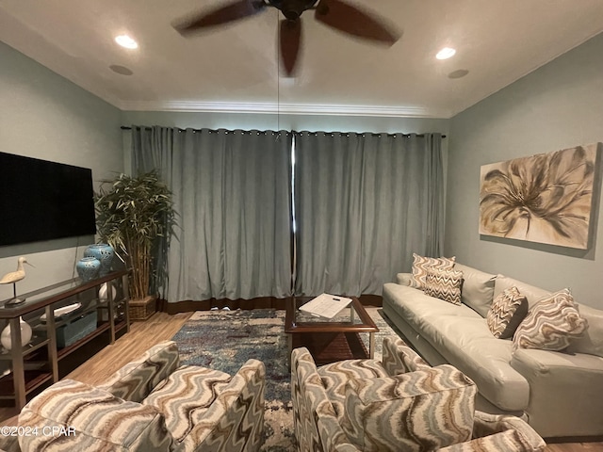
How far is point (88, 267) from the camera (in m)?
2.47
